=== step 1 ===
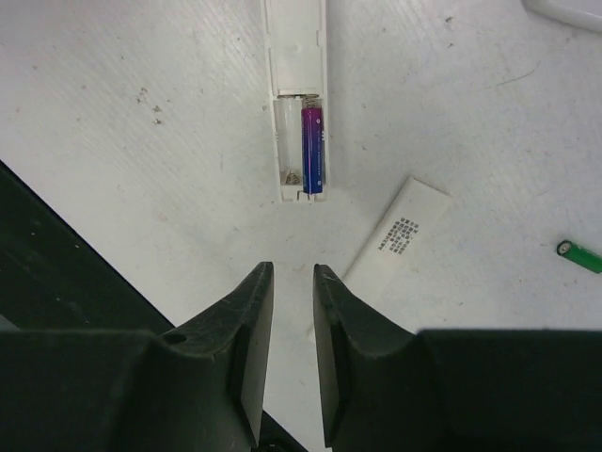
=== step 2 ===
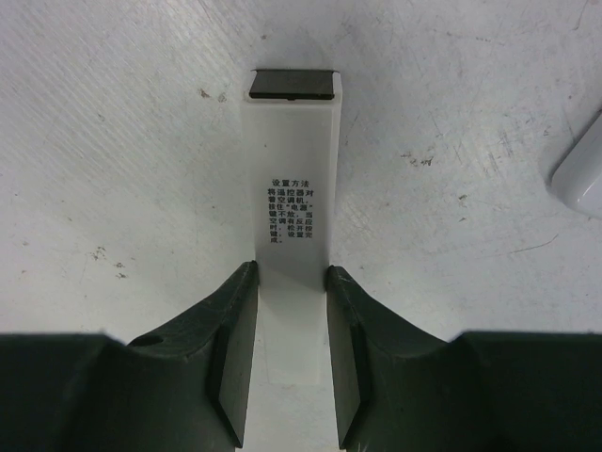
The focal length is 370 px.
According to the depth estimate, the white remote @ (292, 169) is 11.5 centimetres from the camera.
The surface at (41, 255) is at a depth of 18.0 centimetres.
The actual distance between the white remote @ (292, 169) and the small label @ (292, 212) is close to 1.6 centimetres.
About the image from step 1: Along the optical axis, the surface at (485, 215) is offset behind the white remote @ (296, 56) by 5.0 centimetres.
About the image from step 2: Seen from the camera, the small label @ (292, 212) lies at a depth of 12.5 centimetres.
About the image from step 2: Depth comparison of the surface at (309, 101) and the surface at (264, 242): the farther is the surface at (264, 242).
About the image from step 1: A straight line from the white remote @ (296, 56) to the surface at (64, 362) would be 16.4 centimetres long.
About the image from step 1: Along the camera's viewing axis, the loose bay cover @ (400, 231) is 22.6 centimetres out.
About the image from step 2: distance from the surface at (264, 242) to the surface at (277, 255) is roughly 0.8 centimetres
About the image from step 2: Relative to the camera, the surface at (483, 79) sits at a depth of 12.1 centimetres.
